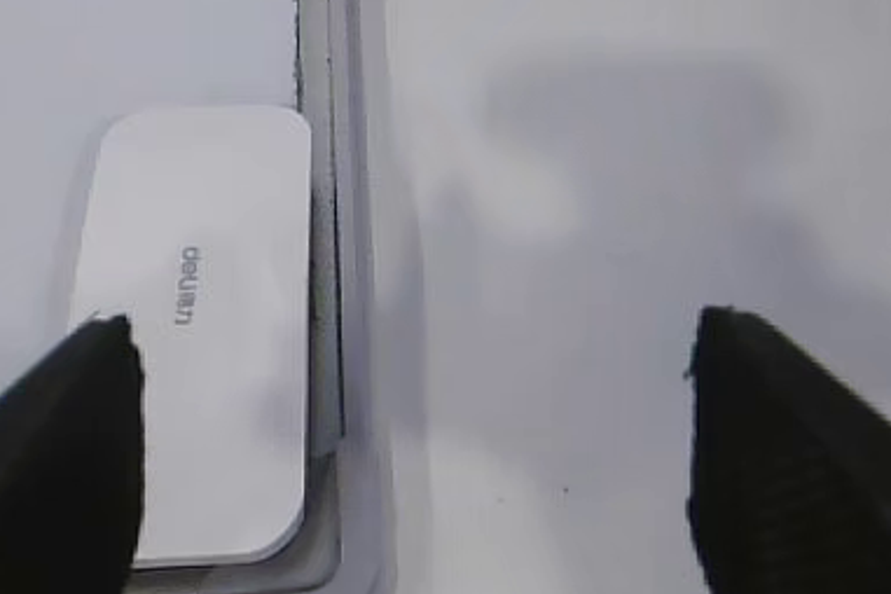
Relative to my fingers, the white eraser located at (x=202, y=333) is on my left.
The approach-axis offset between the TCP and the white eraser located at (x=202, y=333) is 15 cm.
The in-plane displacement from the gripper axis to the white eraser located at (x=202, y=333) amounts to 5 cm to the left and 9 cm down.
